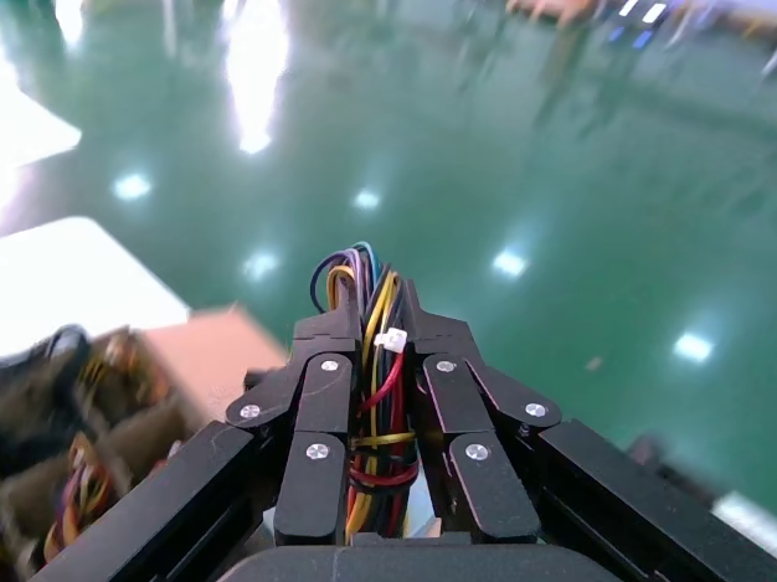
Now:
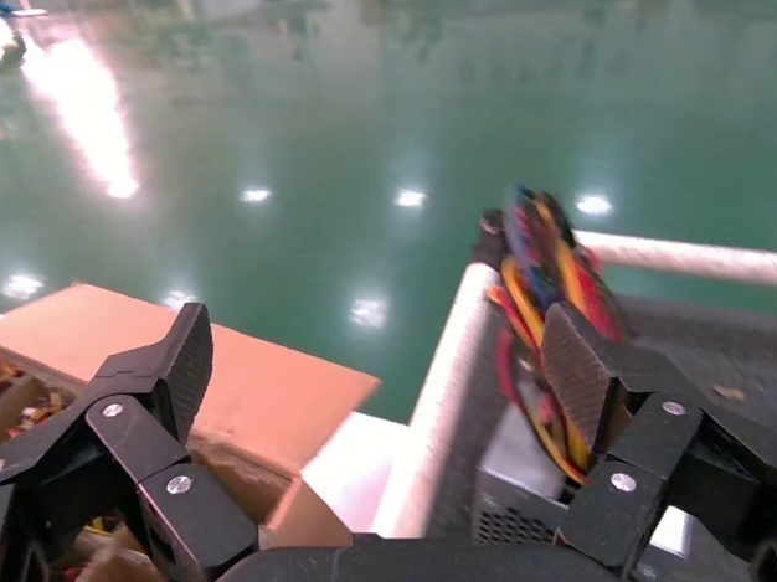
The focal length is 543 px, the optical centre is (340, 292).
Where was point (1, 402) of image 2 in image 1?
[144, 419]
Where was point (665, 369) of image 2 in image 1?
on the gripper
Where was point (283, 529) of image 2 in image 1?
out of view
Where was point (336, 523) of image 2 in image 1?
out of view
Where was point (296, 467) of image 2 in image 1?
out of view
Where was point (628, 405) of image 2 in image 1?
on the gripper
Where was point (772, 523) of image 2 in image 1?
on the gripper
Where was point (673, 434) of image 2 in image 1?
on the gripper
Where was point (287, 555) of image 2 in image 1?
on the gripper
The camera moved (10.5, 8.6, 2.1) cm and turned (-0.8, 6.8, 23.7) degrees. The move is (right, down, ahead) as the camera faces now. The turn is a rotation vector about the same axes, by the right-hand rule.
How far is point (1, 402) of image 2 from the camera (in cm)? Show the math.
Match in image 1: (144, 419)
Lens distortion: small
Without the rotation = (144, 419) rotated by (0.8, -6.8, -23.7) degrees = (141, 501)
Disparity in x = 141 - 1 = 140 px
Pixels from centre = 141 - 340 = -199 px
Depth = (focal length * move right - pixels from centre * move ahead) / disparity = (543 * 10.5 - (-199) * 2.1) / 140 = (5701.5 - (-417.9)) / 140 = 6119.4 / 140 = 43.7 cm
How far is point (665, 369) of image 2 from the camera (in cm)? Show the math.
Match in image 1: it moves with the camera, so can't triangulate
Estimated depth: about 11.5 cm
